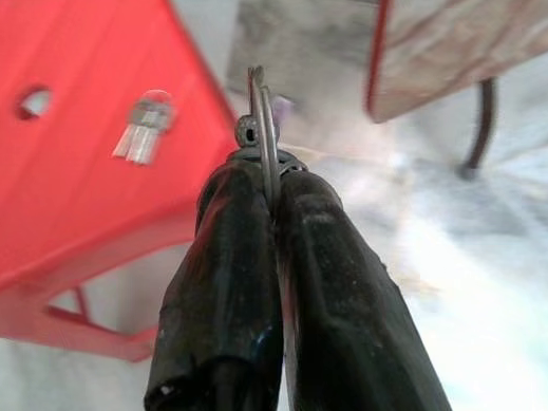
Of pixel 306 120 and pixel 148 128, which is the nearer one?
pixel 148 128

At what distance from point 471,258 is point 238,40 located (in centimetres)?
59.7

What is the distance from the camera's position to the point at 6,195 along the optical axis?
0.305m

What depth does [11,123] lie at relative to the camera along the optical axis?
1.056 feet

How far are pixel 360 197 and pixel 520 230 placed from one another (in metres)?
0.257

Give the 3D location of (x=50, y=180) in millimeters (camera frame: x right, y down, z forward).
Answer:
(-166, -19, 304)

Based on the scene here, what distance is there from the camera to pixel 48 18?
1.149 ft

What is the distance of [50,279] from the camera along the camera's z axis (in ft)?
0.955

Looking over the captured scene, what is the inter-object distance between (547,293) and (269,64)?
618mm

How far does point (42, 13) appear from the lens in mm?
353

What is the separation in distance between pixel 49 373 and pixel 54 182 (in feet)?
1.791

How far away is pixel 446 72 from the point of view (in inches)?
18.01

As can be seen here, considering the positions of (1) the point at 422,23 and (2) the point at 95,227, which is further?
(1) the point at 422,23

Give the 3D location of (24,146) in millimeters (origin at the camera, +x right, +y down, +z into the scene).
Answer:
(-193, -45, 315)

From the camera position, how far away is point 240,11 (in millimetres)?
877

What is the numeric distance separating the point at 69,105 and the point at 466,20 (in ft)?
1.148

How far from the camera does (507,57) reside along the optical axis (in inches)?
19.09

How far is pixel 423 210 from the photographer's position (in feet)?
2.395

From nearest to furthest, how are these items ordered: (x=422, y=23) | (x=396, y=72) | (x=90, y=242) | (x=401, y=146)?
(x=90, y=242)
(x=422, y=23)
(x=396, y=72)
(x=401, y=146)

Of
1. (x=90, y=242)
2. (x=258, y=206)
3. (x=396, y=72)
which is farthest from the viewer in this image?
(x=396, y=72)

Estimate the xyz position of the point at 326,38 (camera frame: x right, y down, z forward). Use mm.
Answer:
(104, -335, 848)

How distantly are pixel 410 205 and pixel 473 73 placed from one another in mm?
288

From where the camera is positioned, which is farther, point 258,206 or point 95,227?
point 95,227
